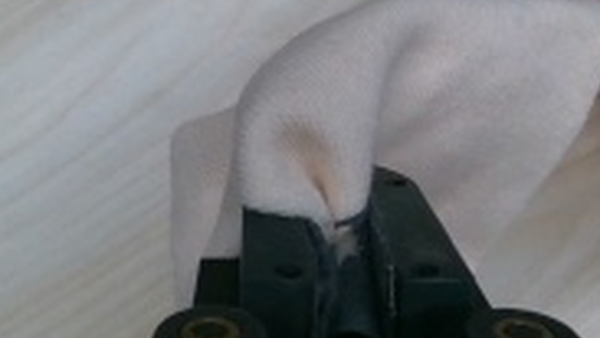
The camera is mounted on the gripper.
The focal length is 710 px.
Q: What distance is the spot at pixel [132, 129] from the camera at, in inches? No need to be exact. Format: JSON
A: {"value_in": 10}
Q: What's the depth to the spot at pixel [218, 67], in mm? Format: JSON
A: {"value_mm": 251}
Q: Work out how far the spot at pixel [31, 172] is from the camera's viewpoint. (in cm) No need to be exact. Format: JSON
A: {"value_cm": 24}
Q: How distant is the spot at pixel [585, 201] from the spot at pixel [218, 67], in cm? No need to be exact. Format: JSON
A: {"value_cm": 13}
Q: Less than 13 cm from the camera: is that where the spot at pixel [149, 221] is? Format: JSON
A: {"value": false}
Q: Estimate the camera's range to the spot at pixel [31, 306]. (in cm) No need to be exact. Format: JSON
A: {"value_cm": 24}
